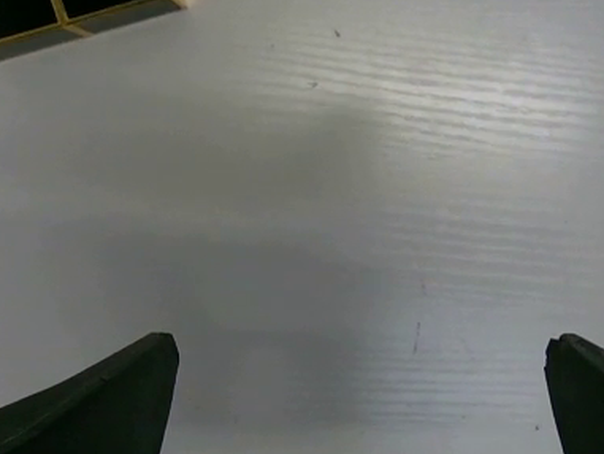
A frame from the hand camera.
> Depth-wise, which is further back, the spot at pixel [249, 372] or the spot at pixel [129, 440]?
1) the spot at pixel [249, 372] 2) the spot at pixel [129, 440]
1
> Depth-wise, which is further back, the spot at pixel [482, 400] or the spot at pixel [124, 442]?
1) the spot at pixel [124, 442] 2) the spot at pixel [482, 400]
2
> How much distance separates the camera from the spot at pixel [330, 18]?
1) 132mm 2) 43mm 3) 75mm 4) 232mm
4
